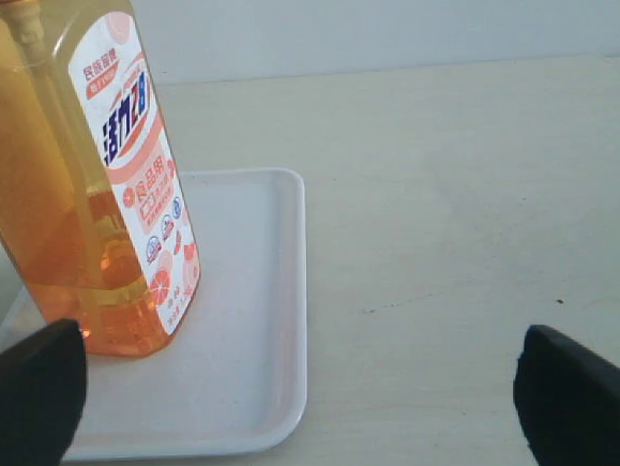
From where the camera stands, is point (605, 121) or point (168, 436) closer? Point (168, 436), by the look of it.
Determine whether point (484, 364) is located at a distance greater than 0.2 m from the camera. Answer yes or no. Yes
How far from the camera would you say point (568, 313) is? Looks like 0.344 m.
